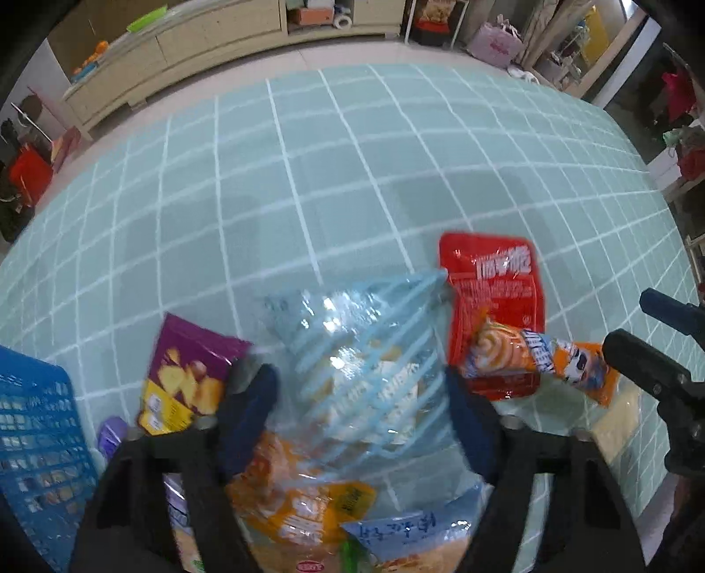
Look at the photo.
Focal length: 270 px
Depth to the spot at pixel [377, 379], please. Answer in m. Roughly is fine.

0.11 m from the camera.

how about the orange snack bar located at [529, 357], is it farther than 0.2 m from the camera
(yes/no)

no

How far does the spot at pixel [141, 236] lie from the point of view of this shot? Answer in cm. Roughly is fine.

It's roughly 13 cm from the lens.

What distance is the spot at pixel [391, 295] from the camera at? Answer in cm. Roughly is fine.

The camera is 11 cm from the spot at pixel [391, 295].

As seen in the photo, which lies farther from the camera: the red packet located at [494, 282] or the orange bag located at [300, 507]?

The red packet is farther.

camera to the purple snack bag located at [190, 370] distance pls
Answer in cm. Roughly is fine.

10 cm from the camera.

